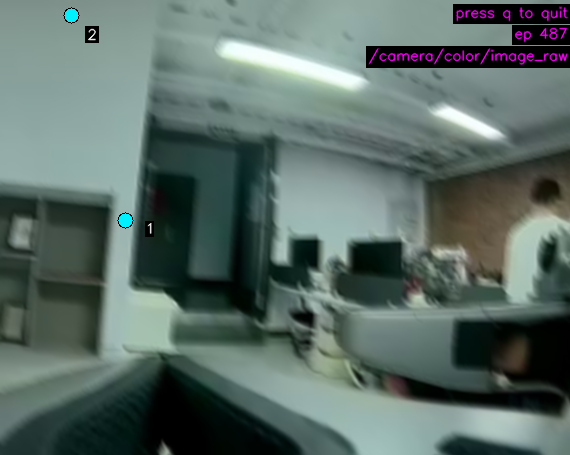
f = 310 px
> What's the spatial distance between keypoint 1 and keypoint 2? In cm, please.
96.3
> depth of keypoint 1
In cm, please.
106.5
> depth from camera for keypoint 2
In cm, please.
93.5
